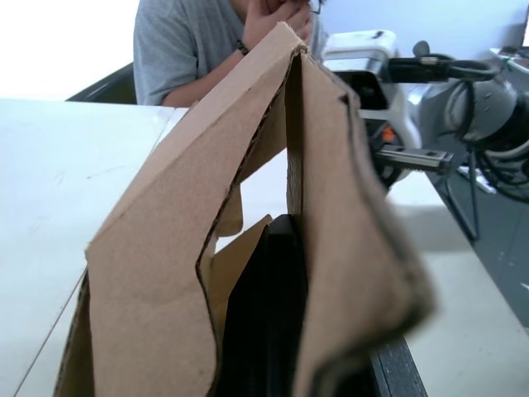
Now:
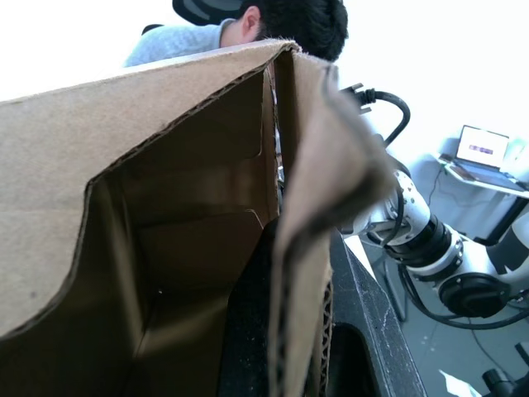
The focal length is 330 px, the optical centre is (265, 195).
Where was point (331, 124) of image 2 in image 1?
moved
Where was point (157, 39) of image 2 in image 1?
out of view
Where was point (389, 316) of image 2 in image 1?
on the gripper
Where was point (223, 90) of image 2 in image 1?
on the gripper
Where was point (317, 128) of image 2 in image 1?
moved
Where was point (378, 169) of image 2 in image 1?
on the gripper
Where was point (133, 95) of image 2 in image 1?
moved
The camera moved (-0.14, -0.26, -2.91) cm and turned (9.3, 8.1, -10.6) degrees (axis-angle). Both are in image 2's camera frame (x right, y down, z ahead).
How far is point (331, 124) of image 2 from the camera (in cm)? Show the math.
In image 1: it moved, so can't triangulate
Estimated depth ~ 7.5 cm
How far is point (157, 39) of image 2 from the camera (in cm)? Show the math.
In image 1: out of view, so can't triangulate
Estimated depth ~ 86.4 cm
